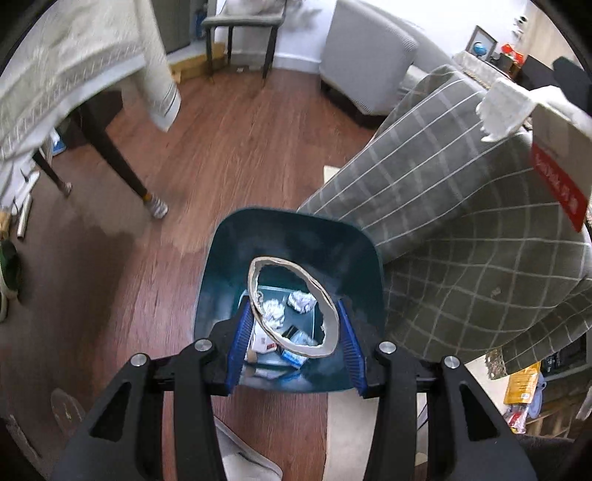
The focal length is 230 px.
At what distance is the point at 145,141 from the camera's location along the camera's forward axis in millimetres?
720

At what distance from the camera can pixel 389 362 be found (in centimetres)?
6.5

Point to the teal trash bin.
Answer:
(222, 266)

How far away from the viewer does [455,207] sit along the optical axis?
7.68 inches

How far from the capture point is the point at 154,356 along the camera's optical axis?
0.407 metres

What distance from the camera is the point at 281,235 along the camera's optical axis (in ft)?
1.151

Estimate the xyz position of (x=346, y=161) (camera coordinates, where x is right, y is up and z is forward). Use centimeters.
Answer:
(20.1, 32.3, 82.0)

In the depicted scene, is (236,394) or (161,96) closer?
(161,96)

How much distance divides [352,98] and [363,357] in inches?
44.27

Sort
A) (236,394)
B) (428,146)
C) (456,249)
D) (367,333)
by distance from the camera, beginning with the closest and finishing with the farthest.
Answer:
(367,333) < (428,146) < (456,249) < (236,394)

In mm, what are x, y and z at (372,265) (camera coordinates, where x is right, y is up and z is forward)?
(110, -28, 303)

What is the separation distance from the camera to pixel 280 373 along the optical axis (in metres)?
0.434

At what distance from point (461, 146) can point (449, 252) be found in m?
0.143

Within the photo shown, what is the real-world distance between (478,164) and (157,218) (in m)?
0.710

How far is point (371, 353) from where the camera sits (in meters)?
0.073

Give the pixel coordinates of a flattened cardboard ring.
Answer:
[329, 307]

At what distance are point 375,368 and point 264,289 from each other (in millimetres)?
476

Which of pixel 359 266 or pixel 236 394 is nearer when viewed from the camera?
pixel 359 266

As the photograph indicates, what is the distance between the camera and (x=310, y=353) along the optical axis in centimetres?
12.0
